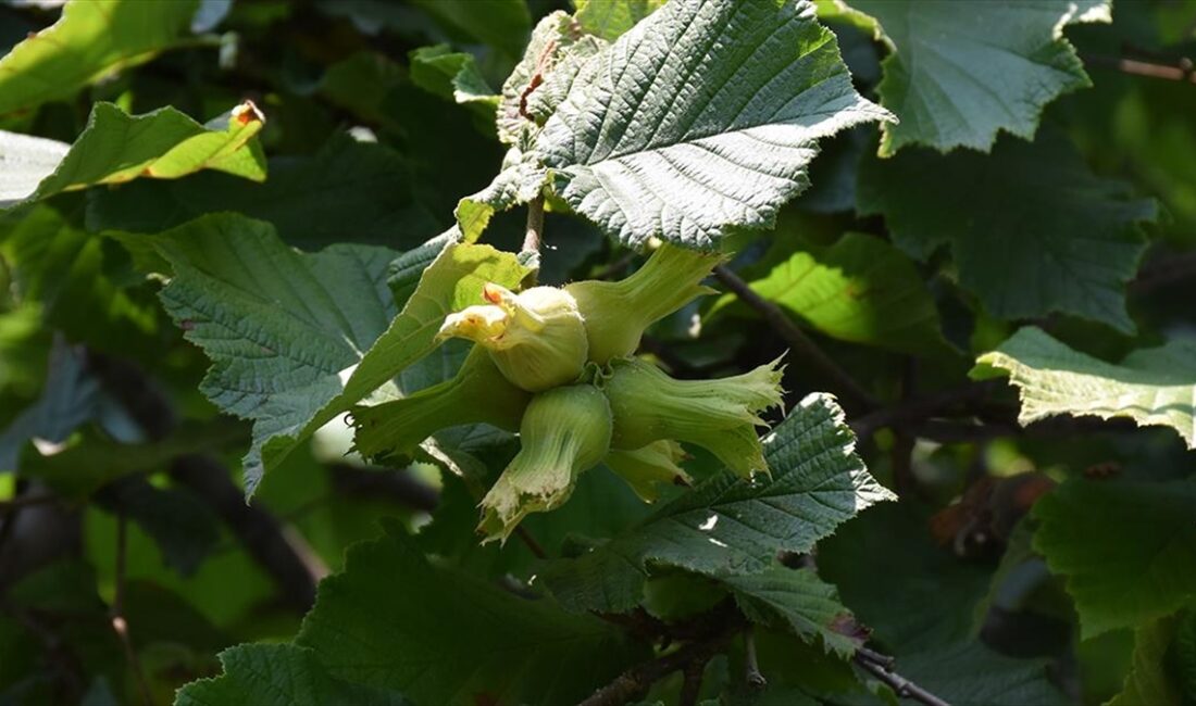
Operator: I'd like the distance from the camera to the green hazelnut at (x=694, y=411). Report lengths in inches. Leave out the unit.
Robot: 19.6
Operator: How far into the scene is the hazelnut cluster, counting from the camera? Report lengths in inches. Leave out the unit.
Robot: 19.4
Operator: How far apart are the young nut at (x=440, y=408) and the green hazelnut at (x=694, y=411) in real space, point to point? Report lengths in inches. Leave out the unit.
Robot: 2.3
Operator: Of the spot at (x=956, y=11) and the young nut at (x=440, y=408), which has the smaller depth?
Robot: young nut at (x=440, y=408)
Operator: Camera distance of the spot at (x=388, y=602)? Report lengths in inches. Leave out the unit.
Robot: 22.1
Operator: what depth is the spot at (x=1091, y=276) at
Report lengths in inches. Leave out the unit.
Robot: 26.8
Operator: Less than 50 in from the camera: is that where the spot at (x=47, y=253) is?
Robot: yes
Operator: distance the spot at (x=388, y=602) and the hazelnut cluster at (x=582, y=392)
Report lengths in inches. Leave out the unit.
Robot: 3.9
